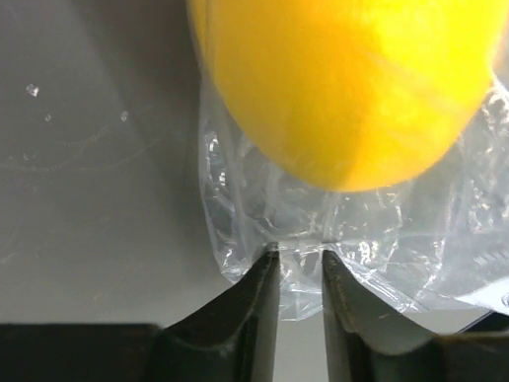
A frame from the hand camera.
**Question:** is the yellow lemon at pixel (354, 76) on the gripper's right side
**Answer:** yes

